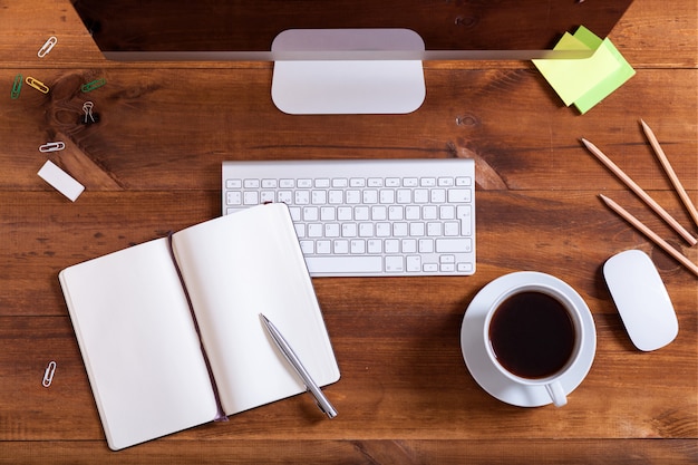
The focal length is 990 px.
<question>Depth of the monitor stand from the viewer?</question>
<answer>I'd say 1092 mm.</answer>
<question>In this picture, how far from the camera is the white coffee cup?</question>
<answer>Approximately 1027 mm.</answer>
<question>Range to the spot at pixel 629,223?</question>
<answer>Roughly 1110 mm.</answer>
<question>how far is it the white saucer at pixel 481,355 to the open notebook at pixel 226,320</question>
<answer>About 278 mm.</answer>
<question>I'd like the distance from the camera to the white saucer.</question>
<answer>Approximately 1075 mm.</answer>
<question>How far back from the lens is the white keyboard?</question>
<answer>Close to 1094 mm.</answer>
